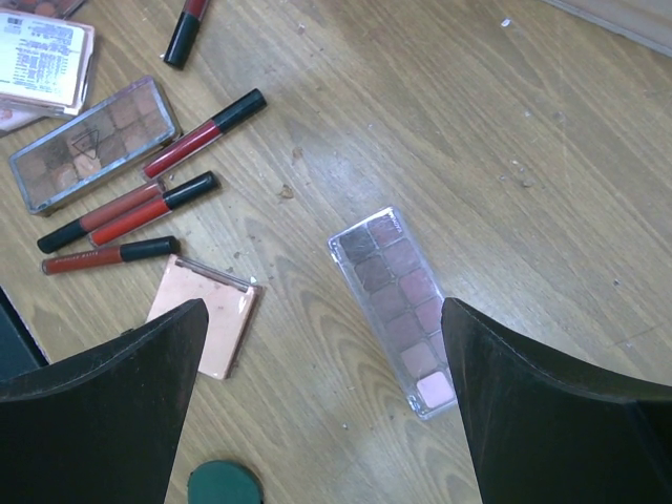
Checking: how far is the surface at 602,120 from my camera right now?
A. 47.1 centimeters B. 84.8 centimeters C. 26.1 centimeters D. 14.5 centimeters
C
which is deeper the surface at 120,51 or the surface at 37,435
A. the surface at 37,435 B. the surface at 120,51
B
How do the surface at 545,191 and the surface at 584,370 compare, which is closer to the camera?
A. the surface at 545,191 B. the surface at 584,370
B
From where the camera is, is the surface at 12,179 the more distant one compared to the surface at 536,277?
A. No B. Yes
B
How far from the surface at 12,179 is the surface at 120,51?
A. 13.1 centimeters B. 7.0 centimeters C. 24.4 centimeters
A
